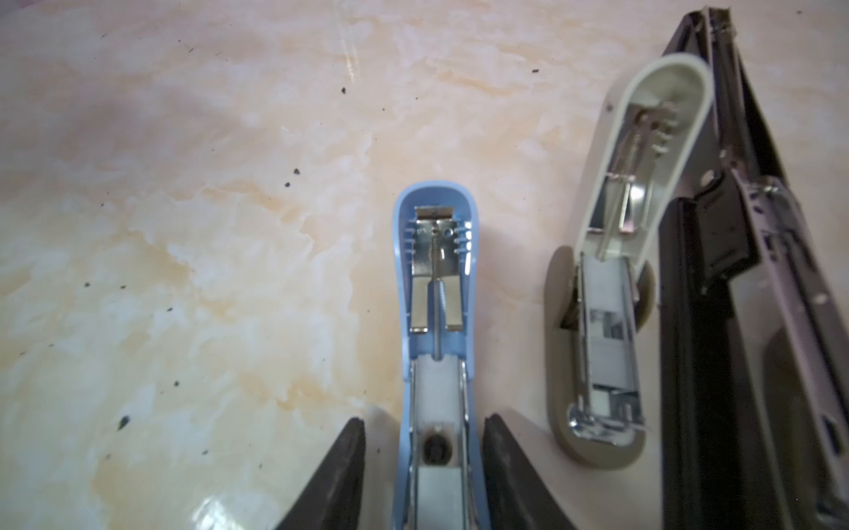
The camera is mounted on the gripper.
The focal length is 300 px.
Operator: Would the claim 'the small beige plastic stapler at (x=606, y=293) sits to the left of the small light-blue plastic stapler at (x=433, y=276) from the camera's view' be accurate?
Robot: no
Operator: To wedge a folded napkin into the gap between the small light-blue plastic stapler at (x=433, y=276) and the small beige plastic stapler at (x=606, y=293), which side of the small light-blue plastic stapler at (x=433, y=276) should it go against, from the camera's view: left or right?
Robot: right
